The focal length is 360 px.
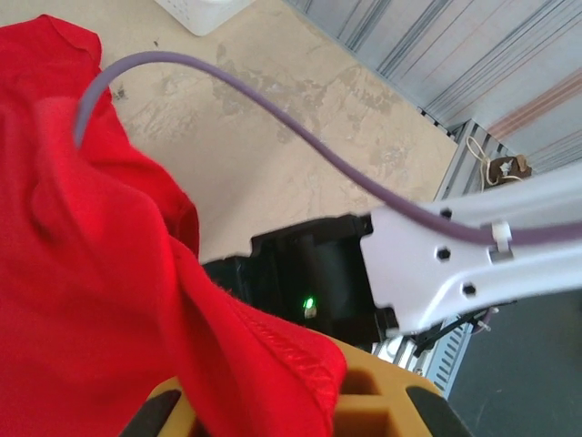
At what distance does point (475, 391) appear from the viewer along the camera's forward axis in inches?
18.54

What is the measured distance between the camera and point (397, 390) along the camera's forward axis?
0.062 m

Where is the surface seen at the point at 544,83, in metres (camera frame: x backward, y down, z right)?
(-0.531, -0.201, 0.389)

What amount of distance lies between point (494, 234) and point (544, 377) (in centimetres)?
51.9

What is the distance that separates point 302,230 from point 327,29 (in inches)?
22.72

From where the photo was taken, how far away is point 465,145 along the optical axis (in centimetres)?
61.1

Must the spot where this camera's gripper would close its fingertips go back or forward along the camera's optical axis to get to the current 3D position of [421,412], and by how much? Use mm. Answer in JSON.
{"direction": "back", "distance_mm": 38}

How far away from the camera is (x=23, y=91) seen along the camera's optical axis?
36.1 centimetres

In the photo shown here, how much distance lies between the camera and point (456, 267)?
0.511 ft

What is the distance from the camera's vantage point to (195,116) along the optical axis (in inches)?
18.07

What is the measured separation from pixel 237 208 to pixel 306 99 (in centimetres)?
20.6

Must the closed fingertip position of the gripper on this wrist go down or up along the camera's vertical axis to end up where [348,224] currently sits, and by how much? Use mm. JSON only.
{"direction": "up", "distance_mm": 30}

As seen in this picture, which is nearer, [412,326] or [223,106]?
[412,326]

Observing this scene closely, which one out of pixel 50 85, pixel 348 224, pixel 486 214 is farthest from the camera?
pixel 50 85

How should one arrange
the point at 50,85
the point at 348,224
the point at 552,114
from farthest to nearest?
the point at 552,114, the point at 50,85, the point at 348,224

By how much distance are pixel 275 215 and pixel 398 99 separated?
0.313 metres

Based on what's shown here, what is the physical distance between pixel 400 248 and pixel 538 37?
513 mm

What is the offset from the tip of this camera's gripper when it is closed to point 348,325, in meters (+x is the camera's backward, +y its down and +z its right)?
(-0.084, 0.020, 0.030)

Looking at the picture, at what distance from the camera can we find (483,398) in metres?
0.472

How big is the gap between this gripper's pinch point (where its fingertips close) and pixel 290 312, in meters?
0.106

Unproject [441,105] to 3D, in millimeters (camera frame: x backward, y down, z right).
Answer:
(-648, -204, 284)

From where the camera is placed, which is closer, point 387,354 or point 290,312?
point 290,312

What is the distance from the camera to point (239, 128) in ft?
1.560

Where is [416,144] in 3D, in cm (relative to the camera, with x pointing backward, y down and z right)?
(-57.4, -11.7, 20.9)

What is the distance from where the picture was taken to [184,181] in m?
0.428

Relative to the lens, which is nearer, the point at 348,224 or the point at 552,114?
the point at 348,224

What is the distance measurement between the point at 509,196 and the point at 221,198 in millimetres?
338
